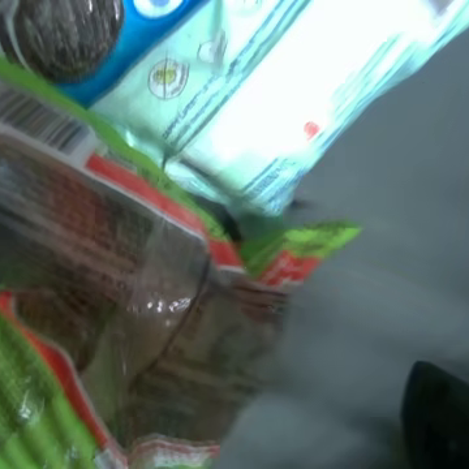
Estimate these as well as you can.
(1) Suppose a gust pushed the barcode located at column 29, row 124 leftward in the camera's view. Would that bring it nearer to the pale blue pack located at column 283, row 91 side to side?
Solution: no
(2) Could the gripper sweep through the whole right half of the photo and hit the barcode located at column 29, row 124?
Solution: no
